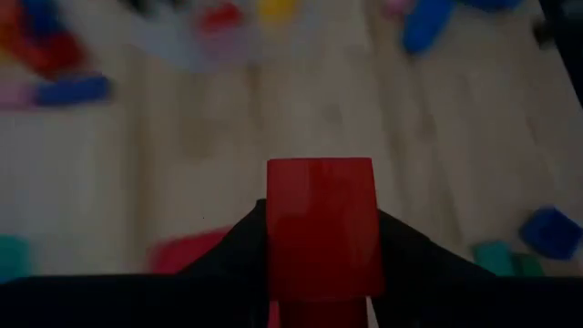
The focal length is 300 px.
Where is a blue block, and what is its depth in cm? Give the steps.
Pixel: (551, 233)
Endpoints: (539, 252), (566, 215)
Size in the image = √((566 − 539)² + (252 − 215)²) = 46 px
Actual size ≈ 3.8 cm
Distance = focal length × actual size / size in the image = 300 × 3.8 / 46 = 24.8 cm
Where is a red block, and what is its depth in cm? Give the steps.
Pixel: (324, 261)
Endpoints: (323, 159), (326, 301)
Size in the image = √((326 − 323)² + (301 − 159)²) = 142 px
Actual size ≈ 4.0 cm
Distance = focal length × actual size / size in the image = 300 × 4.0 / 142 = 8.5 cm
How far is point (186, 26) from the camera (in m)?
0.357
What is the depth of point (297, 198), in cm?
8.7
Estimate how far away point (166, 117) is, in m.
0.328
